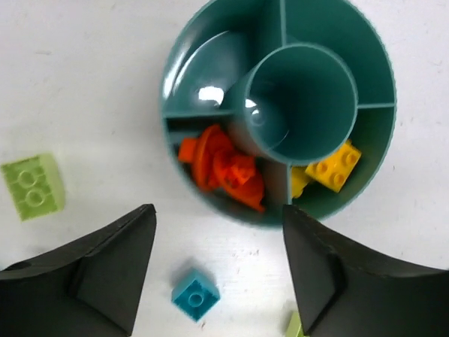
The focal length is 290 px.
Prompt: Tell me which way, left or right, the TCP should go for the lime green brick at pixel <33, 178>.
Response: Left.

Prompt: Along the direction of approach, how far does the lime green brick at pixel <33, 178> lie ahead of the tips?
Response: 6 centimeters.

